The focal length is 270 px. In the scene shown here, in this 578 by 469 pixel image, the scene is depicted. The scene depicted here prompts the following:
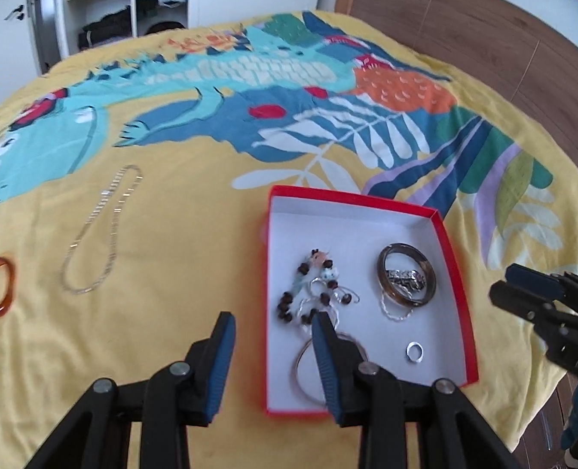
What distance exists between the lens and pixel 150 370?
0.565 feet

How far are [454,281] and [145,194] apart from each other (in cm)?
36.0

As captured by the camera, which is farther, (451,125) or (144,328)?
(451,125)

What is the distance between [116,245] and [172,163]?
0.13 metres

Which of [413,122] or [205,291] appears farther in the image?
[413,122]

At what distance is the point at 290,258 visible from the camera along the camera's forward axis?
0.26 metres

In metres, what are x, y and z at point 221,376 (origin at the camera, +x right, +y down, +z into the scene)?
(-0.023, 0.049, 0.080)

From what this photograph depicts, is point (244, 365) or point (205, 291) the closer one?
point (244, 365)

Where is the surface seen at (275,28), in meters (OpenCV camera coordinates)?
(-0.035, -0.752, 0.746)

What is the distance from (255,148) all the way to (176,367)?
1.002 ft

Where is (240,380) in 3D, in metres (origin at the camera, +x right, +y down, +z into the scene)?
(-0.037, 0.115, 0.184)

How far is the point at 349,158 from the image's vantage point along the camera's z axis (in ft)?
1.16

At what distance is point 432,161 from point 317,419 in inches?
16.71

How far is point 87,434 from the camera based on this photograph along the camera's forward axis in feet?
0.13

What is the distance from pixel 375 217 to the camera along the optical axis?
29.3 cm

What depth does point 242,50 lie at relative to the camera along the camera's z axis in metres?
0.61

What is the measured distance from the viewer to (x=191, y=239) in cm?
24.9

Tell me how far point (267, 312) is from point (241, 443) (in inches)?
4.26

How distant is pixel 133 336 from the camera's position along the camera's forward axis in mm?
186

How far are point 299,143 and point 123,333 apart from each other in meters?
0.32

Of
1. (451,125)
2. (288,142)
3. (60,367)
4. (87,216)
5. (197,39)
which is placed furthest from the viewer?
(197,39)

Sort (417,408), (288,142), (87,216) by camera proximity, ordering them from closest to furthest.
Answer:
(417,408), (87,216), (288,142)

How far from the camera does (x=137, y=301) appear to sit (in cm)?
20.5
